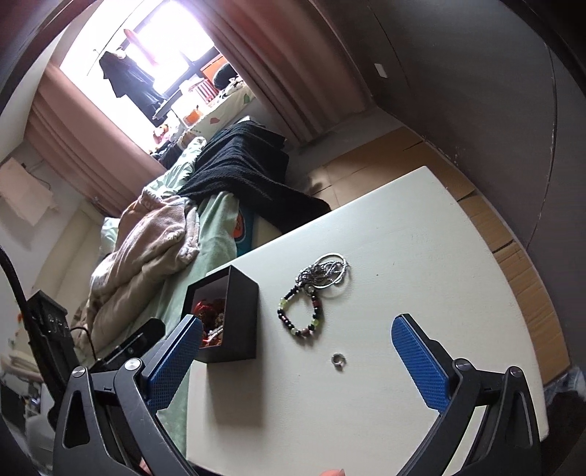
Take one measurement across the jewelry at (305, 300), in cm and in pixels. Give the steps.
Real size ≈ 10.8 cm
Endpoints: (289, 331), (331, 253)
Size in the image = √((331 − 289)² + (331 − 253)²) = 89 px
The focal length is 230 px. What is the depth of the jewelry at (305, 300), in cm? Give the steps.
Distance = focal length × real size / size in the image = 230 × 10.8 / 89 = 27.9 cm
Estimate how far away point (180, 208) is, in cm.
60.7
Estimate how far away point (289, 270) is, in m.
0.307
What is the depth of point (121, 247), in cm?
56.9
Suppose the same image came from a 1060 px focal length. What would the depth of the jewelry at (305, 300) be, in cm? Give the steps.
Distance = focal length × real size / size in the image = 1060 × 10.8 / 89 = 128.6 cm
